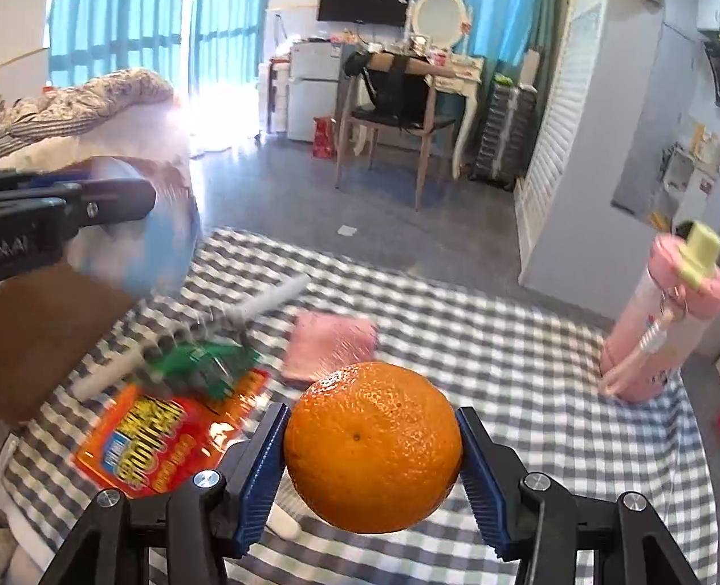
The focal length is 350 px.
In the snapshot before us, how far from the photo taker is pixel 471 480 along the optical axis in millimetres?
83

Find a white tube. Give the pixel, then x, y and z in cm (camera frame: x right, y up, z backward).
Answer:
[271,297], at (-7.7, -0.4, -29.9)

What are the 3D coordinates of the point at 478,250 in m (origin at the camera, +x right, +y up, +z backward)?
(0.504, 0.185, -1.450)

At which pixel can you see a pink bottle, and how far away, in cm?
[658,320], 19.2 cm

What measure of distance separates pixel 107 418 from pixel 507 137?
229.0 centimetres

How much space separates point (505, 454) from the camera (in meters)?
0.080

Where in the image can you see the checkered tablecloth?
(516, 394)

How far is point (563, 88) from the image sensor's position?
1155 mm

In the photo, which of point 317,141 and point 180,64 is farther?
point 180,64

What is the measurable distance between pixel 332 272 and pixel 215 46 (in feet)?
11.417

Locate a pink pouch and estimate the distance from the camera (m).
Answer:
(330, 346), 0.260 m

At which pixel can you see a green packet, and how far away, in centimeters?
(202, 366), 21.2 centimeters

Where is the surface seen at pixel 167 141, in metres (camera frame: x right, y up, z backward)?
(-0.868, 0.697, -1.320)

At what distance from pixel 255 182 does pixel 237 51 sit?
182.3cm

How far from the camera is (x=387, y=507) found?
77mm

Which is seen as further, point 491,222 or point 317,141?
point 317,141

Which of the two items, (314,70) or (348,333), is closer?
(348,333)

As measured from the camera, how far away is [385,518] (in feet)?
0.255

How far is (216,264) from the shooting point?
0.335m

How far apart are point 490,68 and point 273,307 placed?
2.441m

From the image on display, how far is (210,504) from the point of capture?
62 millimetres

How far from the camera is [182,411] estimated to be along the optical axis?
20.6 cm

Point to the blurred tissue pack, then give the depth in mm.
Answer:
(157,246), 135 mm
